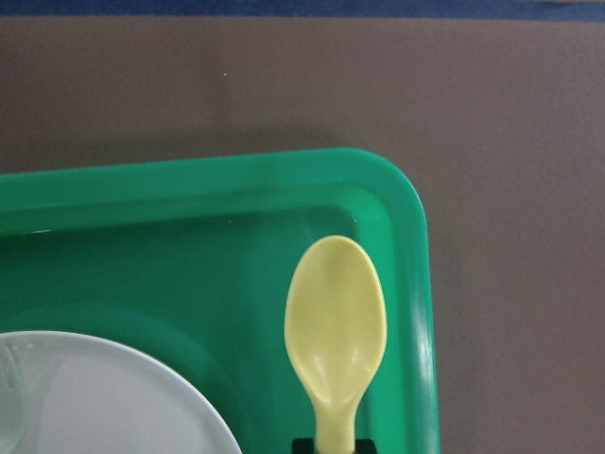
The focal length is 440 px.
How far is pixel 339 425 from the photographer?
5.53 inches

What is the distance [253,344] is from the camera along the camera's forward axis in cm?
22.2

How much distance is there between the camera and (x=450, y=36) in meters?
0.226

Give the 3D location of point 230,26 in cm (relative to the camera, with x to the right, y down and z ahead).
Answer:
(-3.5, -9.8, 21.2)

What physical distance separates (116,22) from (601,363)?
31.2 centimetres

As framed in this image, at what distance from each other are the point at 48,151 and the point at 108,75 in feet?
0.149

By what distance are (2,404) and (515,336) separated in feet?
0.848

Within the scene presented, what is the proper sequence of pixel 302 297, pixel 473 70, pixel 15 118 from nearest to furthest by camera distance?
pixel 302 297 < pixel 15 118 < pixel 473 70

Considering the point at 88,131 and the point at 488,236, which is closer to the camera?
the point at 88,131

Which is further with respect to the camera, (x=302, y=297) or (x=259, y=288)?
(x=259, y=288)

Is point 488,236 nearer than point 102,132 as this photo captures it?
No

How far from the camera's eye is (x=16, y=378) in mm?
200

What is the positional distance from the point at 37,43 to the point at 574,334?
31.2cm

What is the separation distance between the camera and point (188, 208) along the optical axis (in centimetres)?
21.1

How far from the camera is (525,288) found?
23.9cm

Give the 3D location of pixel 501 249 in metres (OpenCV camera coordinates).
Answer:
(0.107, 0.011, 0.236)

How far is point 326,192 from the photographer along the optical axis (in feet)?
0.701

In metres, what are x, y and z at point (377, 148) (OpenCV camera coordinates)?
(0.039, -0.041, 0.225)

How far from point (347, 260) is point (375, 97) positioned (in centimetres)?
10.5

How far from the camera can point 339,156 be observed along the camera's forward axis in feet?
0.634

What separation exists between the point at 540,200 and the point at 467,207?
4.2cm

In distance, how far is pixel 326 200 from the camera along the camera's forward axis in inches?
8.67

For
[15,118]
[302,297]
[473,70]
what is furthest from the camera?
[473,70]
